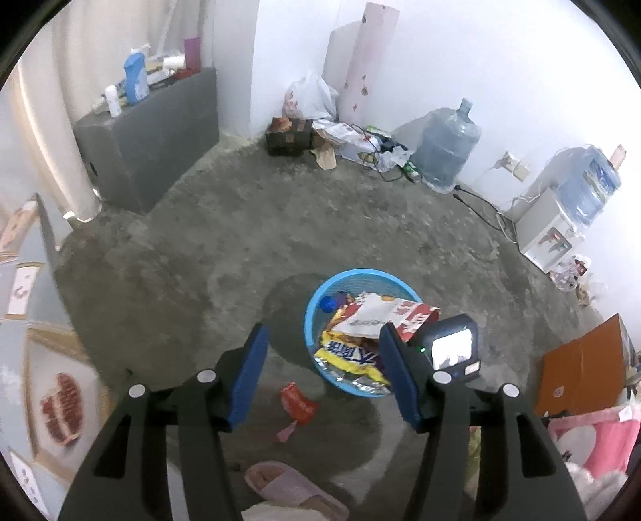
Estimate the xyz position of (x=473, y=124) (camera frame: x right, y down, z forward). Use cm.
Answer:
(70.9, -67.4, 82.8)

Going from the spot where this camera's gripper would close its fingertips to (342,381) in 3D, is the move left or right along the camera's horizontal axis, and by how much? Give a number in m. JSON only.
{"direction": "right", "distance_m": 0.027}

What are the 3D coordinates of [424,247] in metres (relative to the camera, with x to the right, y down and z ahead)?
(0.388, -0.085, 0.858)

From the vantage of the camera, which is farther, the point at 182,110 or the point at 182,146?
the point at 182,146

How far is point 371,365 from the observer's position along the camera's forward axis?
0.254 metres

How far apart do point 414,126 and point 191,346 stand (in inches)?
53.98

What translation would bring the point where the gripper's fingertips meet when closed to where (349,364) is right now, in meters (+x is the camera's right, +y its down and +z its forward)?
(0.032, 0.070, 0.129)

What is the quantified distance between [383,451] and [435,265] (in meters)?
0.634

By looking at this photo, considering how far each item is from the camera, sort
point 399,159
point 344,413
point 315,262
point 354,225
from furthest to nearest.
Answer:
point 399,159 > point 354,225 > point 315,262 > point 344,413

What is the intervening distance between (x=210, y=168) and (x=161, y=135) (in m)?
0.286

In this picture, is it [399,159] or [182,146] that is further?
[399,159]

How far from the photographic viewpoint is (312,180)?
941 mm

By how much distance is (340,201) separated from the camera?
902mm

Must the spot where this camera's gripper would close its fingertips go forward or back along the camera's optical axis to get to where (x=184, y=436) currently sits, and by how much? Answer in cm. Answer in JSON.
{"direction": "back", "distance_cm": 8.1}

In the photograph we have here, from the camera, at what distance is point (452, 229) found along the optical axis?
3.128 feet

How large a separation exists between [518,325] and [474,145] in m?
0.823

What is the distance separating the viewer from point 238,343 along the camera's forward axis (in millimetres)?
573

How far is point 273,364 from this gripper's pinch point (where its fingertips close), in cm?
48.7

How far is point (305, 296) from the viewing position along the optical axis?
672mm

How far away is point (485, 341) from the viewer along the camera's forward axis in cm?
68.9

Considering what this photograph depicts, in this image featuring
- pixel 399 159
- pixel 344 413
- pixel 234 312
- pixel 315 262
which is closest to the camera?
pixel 344 413

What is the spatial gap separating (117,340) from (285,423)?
505 millimetres

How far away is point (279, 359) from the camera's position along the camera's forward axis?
0.571m

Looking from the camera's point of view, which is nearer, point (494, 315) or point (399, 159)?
point (494, 315)

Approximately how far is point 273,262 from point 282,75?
904mm

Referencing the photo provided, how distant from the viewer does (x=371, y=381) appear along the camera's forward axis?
10.49 inches

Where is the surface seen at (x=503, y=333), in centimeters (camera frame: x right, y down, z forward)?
(68.7, 23.7, 71.8)
